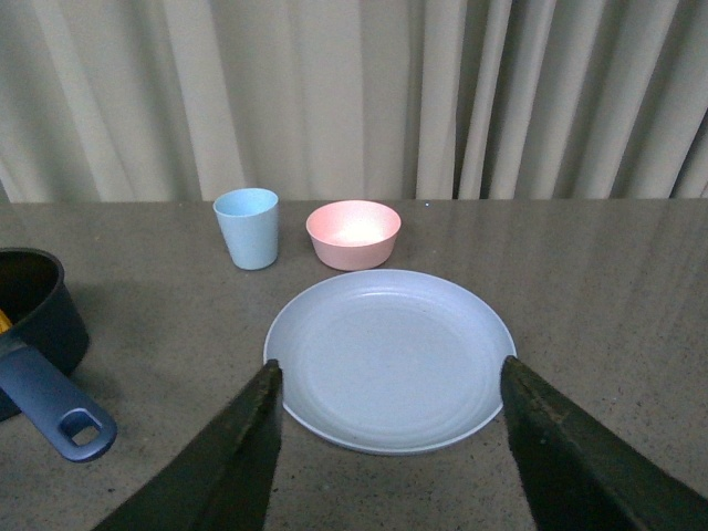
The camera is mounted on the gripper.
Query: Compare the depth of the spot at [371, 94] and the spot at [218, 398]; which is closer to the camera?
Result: spot at [218, 398]
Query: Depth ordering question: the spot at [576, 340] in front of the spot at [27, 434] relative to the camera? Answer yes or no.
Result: no
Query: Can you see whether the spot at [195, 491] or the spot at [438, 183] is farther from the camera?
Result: spot at [438, 183]
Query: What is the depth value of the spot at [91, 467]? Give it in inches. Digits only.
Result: 13.0
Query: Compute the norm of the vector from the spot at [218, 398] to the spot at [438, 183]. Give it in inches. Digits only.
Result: 18.5
